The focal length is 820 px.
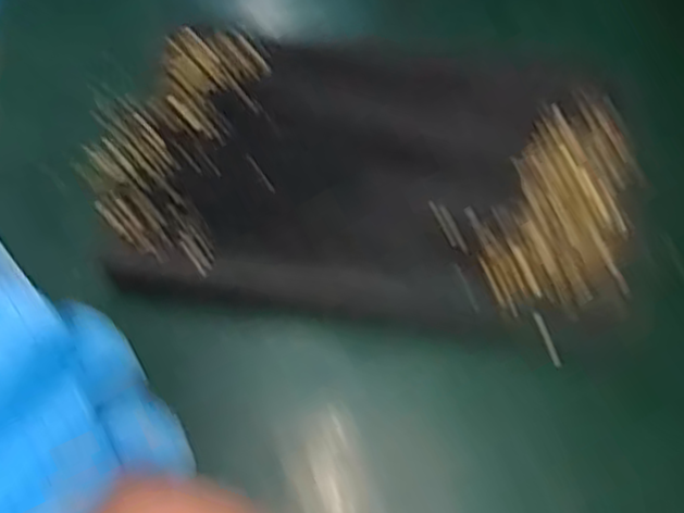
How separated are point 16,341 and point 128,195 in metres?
0.19

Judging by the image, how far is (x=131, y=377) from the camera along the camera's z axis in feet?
0.78

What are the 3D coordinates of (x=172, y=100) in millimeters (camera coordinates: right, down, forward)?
(-86, -79, 412)

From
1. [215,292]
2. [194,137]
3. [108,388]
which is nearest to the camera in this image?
[108,388]

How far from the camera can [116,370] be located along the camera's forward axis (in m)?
0.23

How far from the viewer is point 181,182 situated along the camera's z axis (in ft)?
1.30

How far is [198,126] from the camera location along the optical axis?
1.365 ft

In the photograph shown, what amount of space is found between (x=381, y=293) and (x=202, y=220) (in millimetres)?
92

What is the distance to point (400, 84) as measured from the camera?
0.42 m

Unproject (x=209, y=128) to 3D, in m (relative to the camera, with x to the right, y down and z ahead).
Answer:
(-0.068, -0.065, 0.417)

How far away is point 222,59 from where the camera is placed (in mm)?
431

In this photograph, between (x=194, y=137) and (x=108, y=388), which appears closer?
(x=108, y=388)

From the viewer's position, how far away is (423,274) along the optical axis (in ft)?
1.23

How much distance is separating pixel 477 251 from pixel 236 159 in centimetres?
12.7

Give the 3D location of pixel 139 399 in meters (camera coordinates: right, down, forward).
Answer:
(-0.058, 0.041, 0.233)

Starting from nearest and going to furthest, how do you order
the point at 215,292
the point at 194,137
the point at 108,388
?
the point at 108,388, the point at 215,292, the point at 194,137

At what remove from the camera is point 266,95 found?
0.43 meters

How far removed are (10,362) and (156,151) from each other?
0.22 meters

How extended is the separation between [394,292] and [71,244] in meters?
0.15

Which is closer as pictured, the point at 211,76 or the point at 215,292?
the point at 215,292

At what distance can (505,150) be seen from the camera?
1.292 ft

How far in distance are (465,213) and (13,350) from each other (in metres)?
0.23
